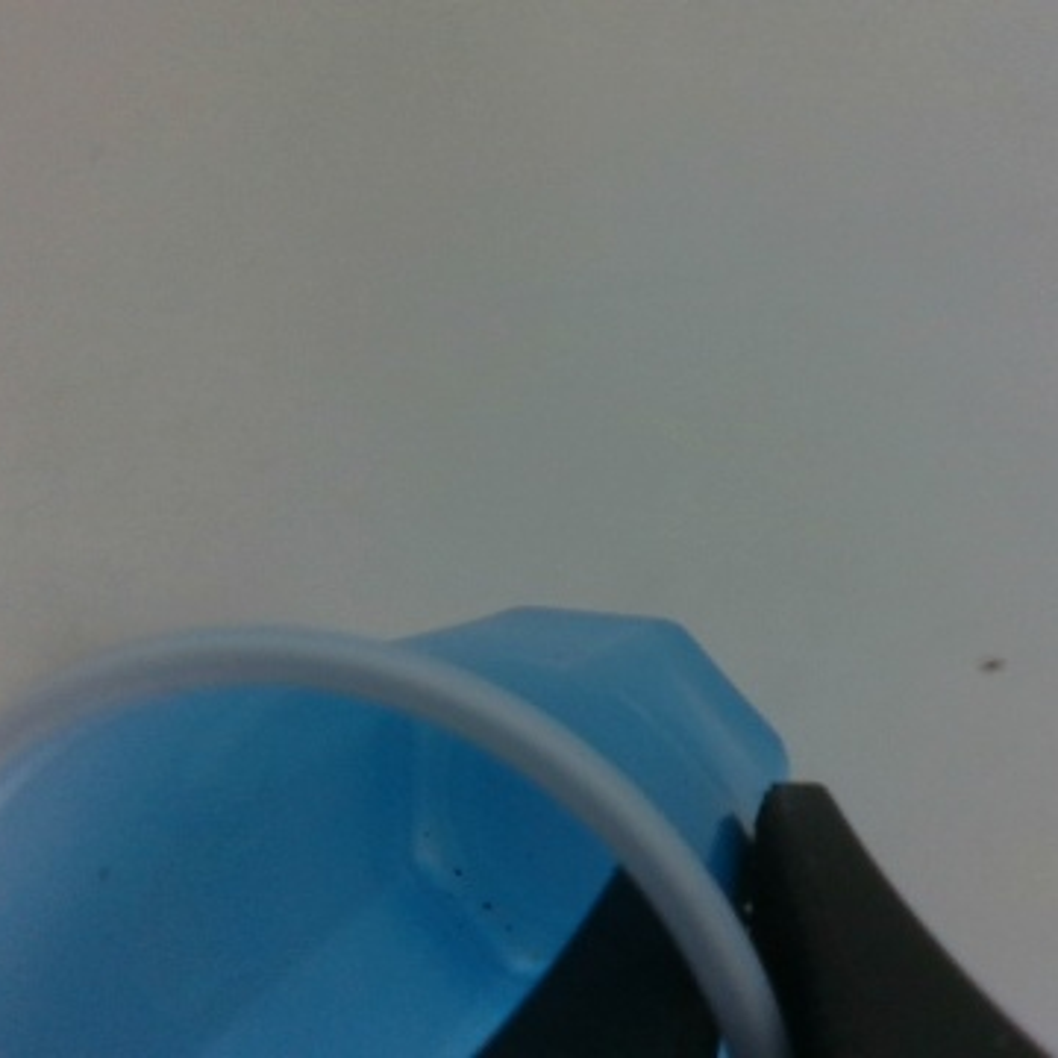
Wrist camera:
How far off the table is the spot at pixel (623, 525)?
about 0.0 cm
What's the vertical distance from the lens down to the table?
about 27.6 cm
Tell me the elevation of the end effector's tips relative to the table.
about 15.7 cm
